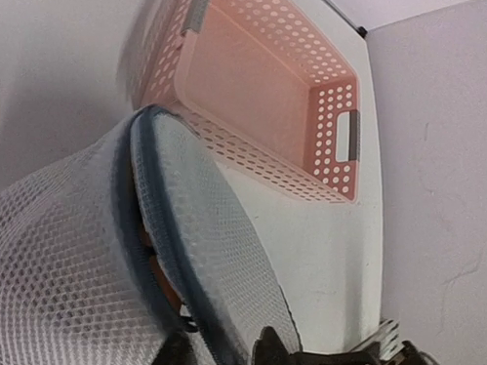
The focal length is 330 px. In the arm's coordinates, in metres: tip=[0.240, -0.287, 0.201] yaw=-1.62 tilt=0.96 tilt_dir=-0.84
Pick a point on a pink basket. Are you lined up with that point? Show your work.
Pink basket: at (249, 71)
Going straight down, the gripper lands at: (47, 268)
Gap right in the image ≈ 0.228 m
Gap up in the image ≈ 0.235 m
Image right, in the arm's axes = (cos(yaw), sin(yaw)) = (cos(-1.62), sin(-1.62)) = (-0.049, -0.999)
Image up, in the arm's axes = (-sin(yaw), cos(yaw)) = (0.999, -0.049)
Move = gap right × image right + gap up × image up = 0.228 × (-0.049, -0.999) + 0.235 × (0.999, -0.049) = (0.224, -0.239) m
Goal = tip + move = (0.240, -0.287) + (0.224, -0.239) = (0.464, -0.526) m
Distance to move = √(0.224² + (-0.239)²) = 0.328 m
Lined up (within 0.02 m)? 0.328 ≥ 0.02, so no
